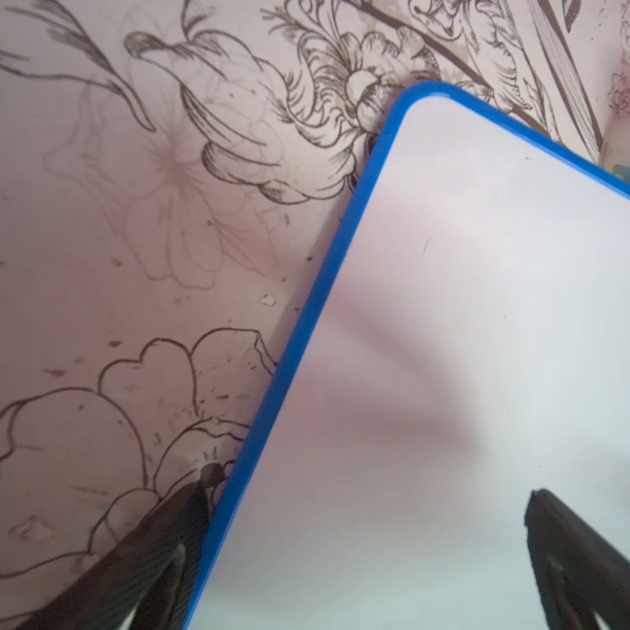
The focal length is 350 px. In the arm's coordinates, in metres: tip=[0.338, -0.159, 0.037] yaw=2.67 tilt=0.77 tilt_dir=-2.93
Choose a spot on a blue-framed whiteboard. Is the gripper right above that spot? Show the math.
Blue-framed whiteboard: at (529, 324)
Going straight down, the gripper lands at: (325, 475)
Error right in the picture ≈ 0.071 m
Error up in the picture ≈ 0.044 m
Picture right, in the arm's axes = (cos(yaw), sin(yaw)) = (cos(2.67), sin(2.67)) = (-0.891, 0.454)
Picture up, in the arm's axes = (-sin(yaw), cos(yaw)) = (-0.454, -0.891)
Move = error right × picture right + error up × picture up = 0.071 × (-0.891, 0.454) + 0.044 × (-0.454, -0.891) = (-0.083, -0.007) m
Target = tip + move = (0.338, -0.159) + (-0.083, -0.007) = (0.255, -0.166) m
Length of the move = √((-0.083)² + (-0.007)²) = 0.083 m
Lined up (within 0.02 m)? 0.083 ≥ 0.02, so no
